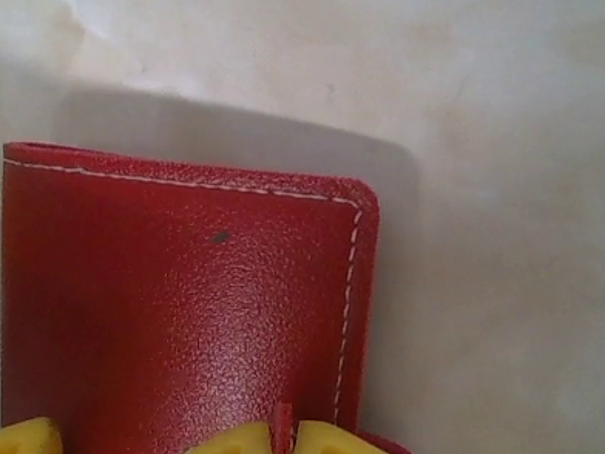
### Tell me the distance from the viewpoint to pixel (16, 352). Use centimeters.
The camera is 11.6cm from pixel (16, 352).

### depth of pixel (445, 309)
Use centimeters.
I'd estimate 9.7cm.

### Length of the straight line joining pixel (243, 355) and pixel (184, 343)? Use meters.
approx 0.011m

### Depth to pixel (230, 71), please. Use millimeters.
Approximately 110mm.

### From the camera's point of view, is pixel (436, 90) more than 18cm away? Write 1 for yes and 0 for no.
0

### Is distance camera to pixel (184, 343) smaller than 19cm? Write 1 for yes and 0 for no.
1

